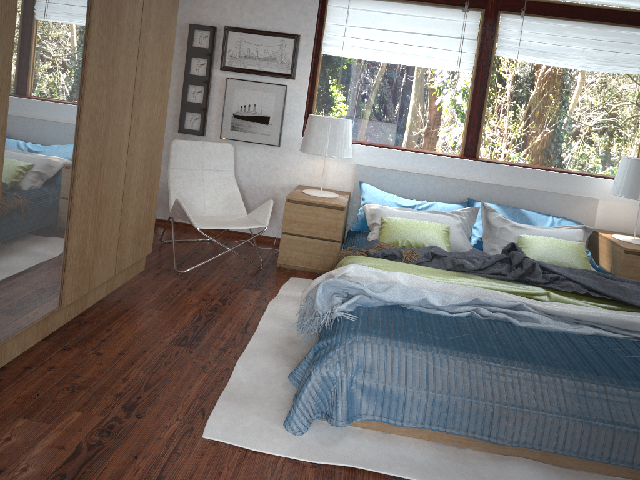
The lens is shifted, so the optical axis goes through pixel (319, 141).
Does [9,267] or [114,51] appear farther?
[114,51]

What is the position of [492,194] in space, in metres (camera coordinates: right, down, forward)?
(1.34, 0.41, 4.26)

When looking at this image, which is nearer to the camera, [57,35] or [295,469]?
[295,469]

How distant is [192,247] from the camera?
4.09 meters

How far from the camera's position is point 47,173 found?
2045 millimetres

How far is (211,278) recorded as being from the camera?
11.4 feet

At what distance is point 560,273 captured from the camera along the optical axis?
2.97 metres

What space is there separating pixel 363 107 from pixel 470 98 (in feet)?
2.84

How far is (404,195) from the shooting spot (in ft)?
14.2

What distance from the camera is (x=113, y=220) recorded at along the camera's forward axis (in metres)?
2.60

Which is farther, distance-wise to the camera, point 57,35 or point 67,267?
point 67,267

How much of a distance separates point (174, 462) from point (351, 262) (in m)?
1.39

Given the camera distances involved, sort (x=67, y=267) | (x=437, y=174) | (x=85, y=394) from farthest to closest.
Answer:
(x=437, y=174), (x=67, y=267), (x=85, y=394)

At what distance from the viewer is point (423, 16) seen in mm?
4373

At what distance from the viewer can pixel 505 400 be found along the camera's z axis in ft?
6.54

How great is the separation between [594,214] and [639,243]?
441mm

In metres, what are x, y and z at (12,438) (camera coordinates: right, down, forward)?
(-1.00, 0.97, 1.77)

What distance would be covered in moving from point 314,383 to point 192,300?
1.28 meters

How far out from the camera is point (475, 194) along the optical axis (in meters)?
4.28

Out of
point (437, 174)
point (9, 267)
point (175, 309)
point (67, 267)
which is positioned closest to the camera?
point (9, 267)

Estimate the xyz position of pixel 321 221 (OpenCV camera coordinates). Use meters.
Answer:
(0.01, 0.56, 3.82)

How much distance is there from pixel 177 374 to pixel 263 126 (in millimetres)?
2415

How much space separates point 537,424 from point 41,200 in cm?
199
